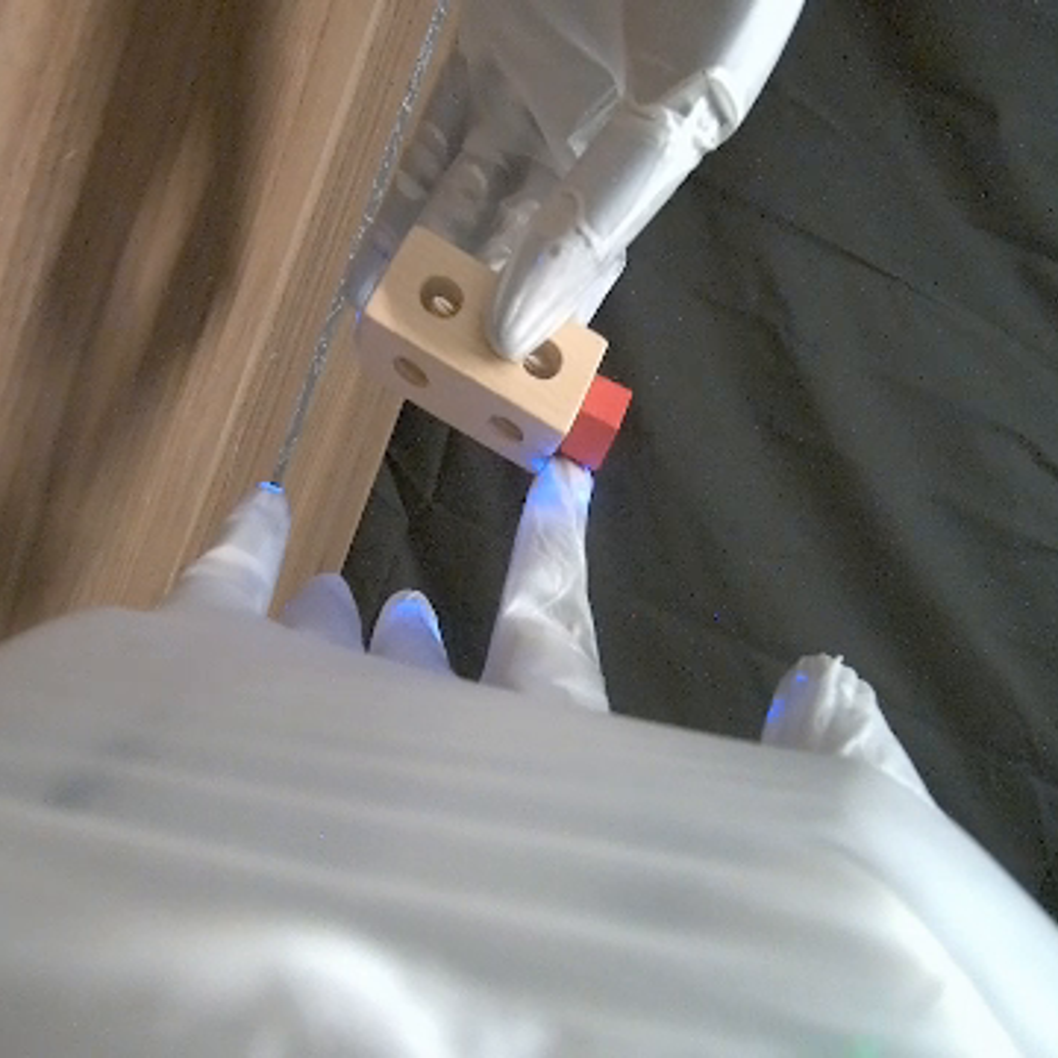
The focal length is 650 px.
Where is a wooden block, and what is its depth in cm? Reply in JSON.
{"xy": [509, 401], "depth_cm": 17.5}
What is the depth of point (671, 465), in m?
0.668
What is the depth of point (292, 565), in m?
0.509
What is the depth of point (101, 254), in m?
0.212
